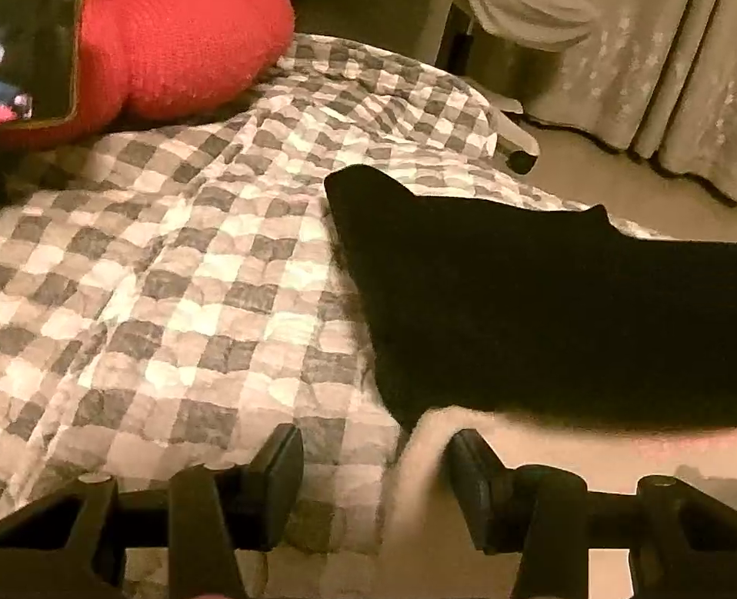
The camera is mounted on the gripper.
From this vantage point, how far off is the point at (280, 98)? In millimeters, please. A rough figure will do.
377
The point at (213, 487) closer than the point at (248, 289)?
Yes.
which is deeper the point at (196, 161) or the point at (367, 42)
point at (367, 42)
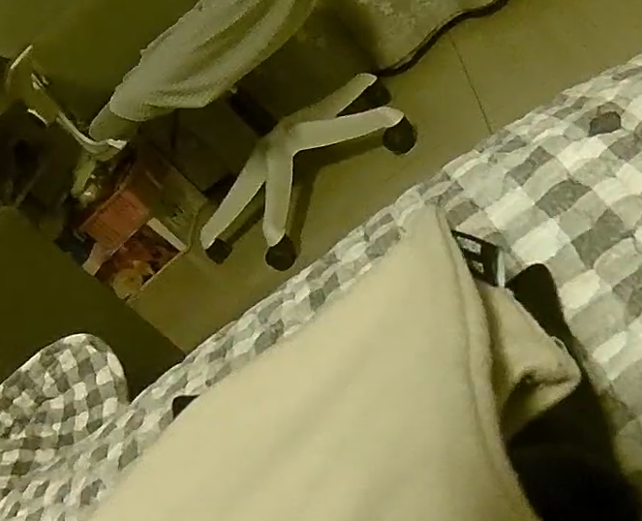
From this vantage point, how far off is the point at (422, 250)? In millimeters, please. A rough figure will do.
206
The point at (51, 92) closer than the point at (606, 50)?
No.
which is deeper the point at (41, 462) or the point at (241, 354)
point at (41, 462)
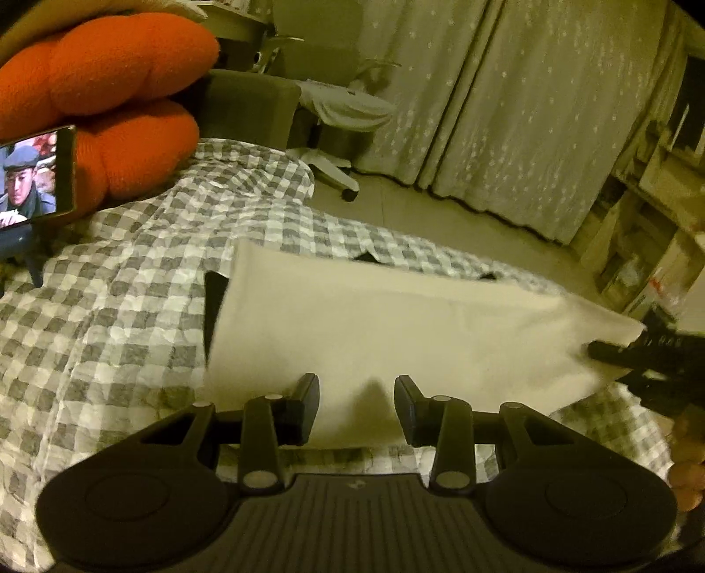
From this vantage point, how far off is the point at (224, 391)? In millimeters, please. A rough figure will do.
146
The point at (559, 65) closer than the point at (613, 268)?
Yes.
which is deeper the point at (183, 242) or the point at (458, 134)
point at (458, 134)
